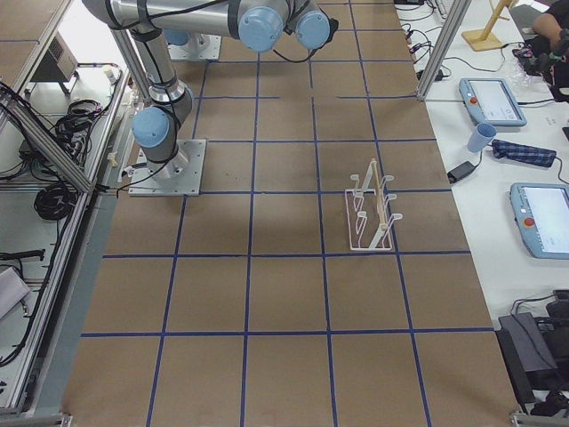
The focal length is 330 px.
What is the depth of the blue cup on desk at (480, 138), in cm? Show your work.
Edges: (470, 150), (491, 125)
Physical size ≈ 12.7 cm
Size in the image = √((491 - 470)² + (150 - 125)²) = 33 px
Depth = focal length × physical size / size in the image = 330 × 12.7 / 33 = 127.0 cm
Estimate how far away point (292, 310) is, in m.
0.98
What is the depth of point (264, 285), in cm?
101.7
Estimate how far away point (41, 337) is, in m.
1.58
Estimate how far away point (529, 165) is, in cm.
132.2
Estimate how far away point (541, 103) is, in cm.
149.9
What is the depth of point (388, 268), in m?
1.04
